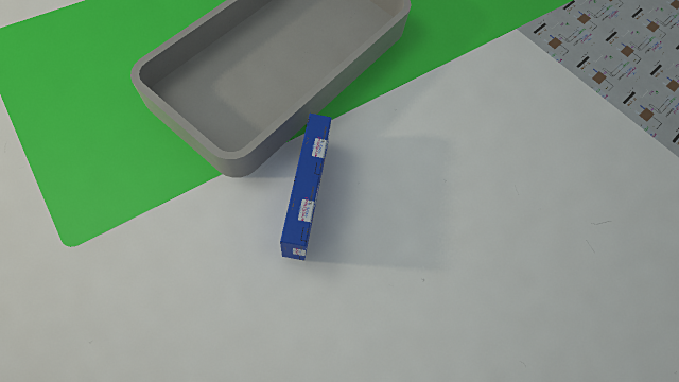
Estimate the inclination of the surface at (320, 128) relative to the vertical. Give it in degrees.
90
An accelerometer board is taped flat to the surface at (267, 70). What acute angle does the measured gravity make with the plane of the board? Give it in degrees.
90
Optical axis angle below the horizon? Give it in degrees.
66
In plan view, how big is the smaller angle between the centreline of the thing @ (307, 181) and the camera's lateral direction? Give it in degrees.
81
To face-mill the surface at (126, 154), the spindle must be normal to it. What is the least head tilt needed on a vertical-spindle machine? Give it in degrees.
0
